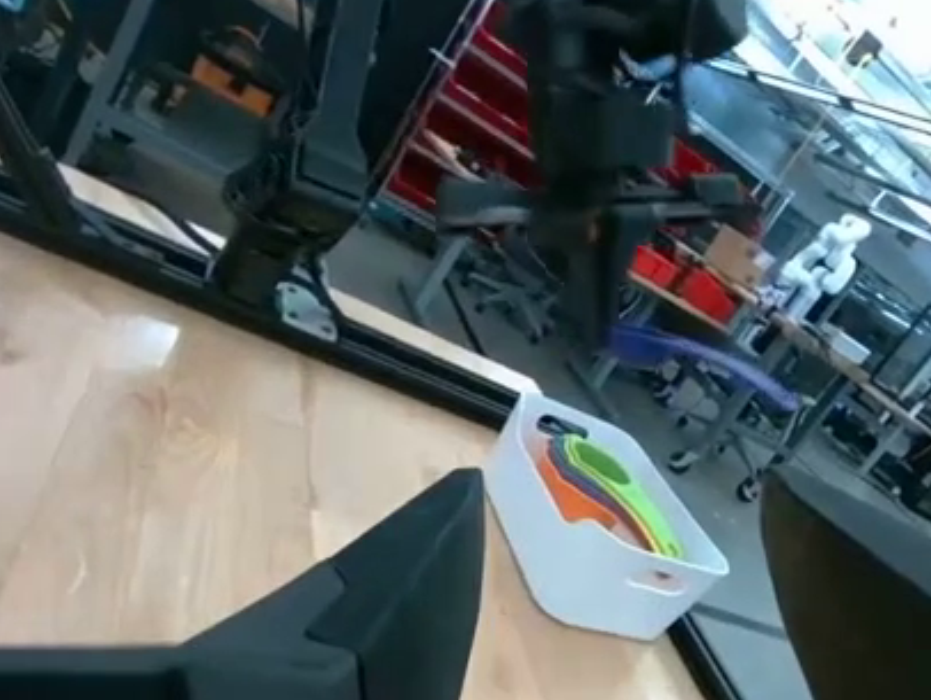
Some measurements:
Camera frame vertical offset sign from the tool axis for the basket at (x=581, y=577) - down
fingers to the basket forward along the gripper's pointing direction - 12.6 inches
